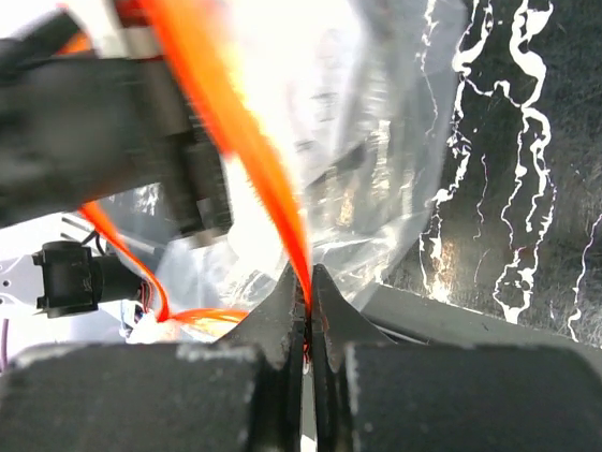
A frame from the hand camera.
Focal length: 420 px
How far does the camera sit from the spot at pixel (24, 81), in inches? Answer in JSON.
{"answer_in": 5.8}
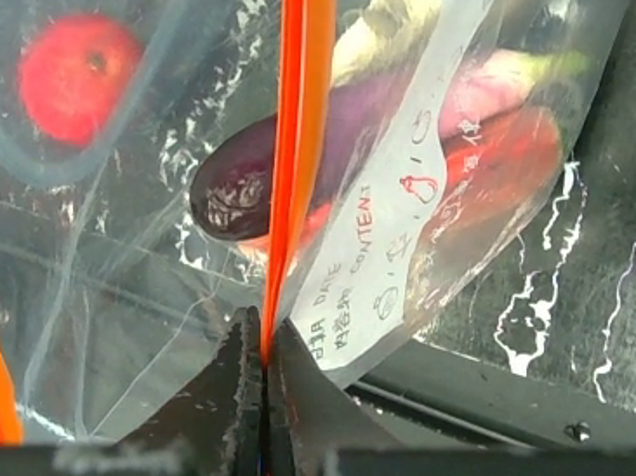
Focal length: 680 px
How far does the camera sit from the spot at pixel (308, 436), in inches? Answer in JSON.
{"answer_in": 3.1}
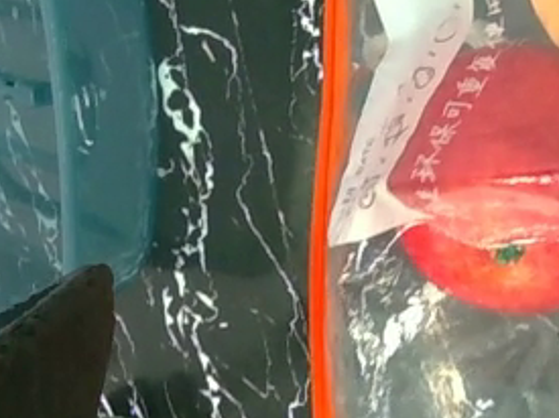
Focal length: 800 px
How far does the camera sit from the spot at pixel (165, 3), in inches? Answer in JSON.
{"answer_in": 15.3}
